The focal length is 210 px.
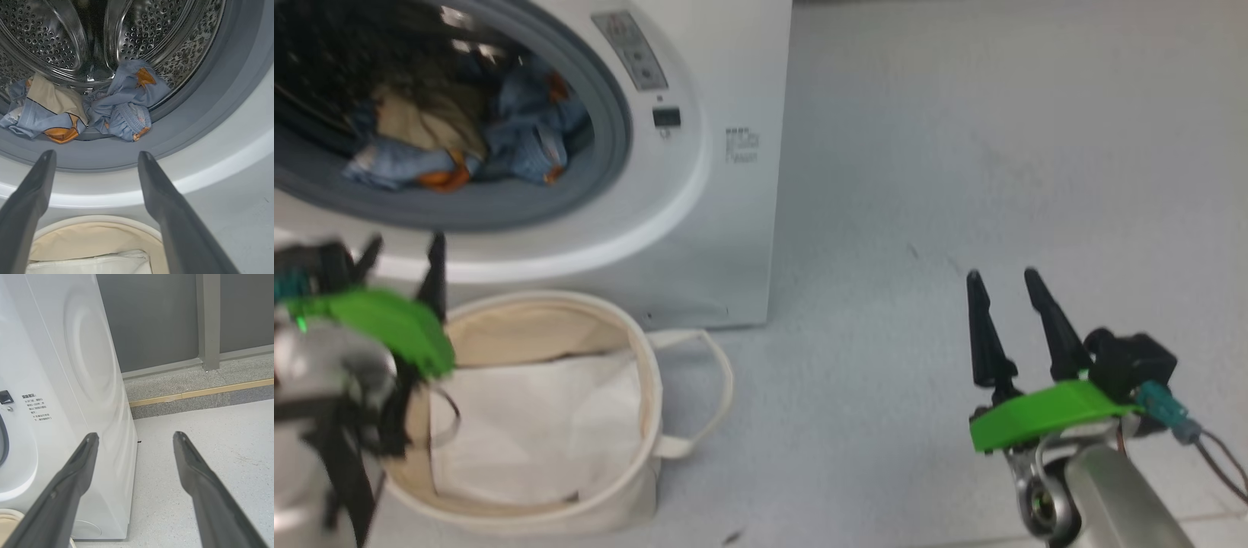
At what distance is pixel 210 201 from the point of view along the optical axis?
1.186ft

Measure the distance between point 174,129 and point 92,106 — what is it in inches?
5.01

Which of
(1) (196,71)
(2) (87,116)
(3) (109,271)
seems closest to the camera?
(1) (196,71)

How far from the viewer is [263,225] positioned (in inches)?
24.51

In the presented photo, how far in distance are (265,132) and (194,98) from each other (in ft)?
0.293

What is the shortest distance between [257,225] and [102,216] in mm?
487

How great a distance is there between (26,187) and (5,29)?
0.520 meters

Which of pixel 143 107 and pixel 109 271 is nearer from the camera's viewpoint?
pixel 143 107

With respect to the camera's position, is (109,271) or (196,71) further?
(109,271)

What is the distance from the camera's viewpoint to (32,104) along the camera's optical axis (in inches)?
10.25

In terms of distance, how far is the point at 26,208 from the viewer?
2.66 inches

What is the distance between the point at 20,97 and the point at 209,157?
0.897 feet

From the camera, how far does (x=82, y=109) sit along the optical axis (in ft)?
1.040

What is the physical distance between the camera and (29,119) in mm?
254

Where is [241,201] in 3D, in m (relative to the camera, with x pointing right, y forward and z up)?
(0.176, 0.377, -0.110)

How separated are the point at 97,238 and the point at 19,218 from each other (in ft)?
1.158

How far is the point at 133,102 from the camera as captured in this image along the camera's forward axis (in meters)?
0.305

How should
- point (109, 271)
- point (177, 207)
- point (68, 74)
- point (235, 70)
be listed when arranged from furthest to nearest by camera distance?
point (68, 74)
point (109, 271)
point (235, 70)
point (177, 207)

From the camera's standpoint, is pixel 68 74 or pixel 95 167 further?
pixel 68 74

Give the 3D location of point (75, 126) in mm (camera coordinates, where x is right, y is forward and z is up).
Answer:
(-93, 300, 16)

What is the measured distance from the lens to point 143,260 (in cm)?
43.4

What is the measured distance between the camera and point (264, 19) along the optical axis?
161mm

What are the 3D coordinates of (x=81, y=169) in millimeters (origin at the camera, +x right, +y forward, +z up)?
(-76, 273, -45)
